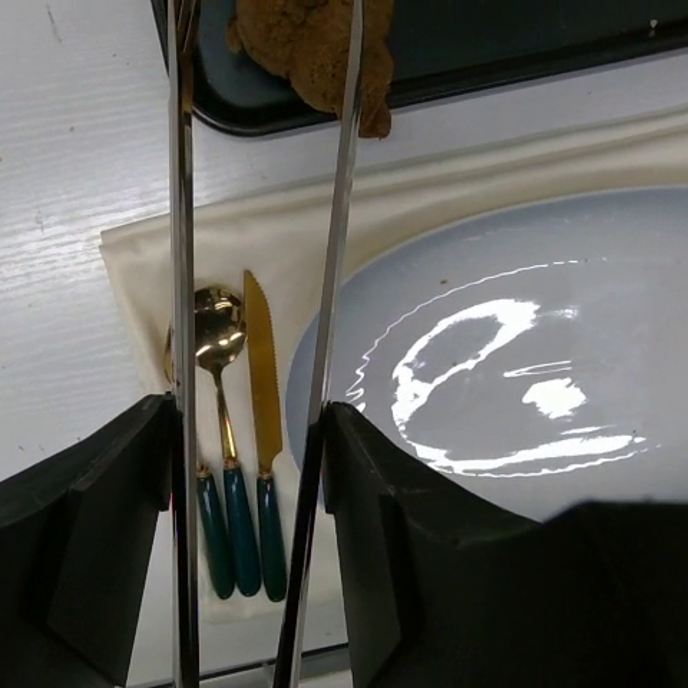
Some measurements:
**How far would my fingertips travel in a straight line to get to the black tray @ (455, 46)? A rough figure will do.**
Roughly 23 cm.

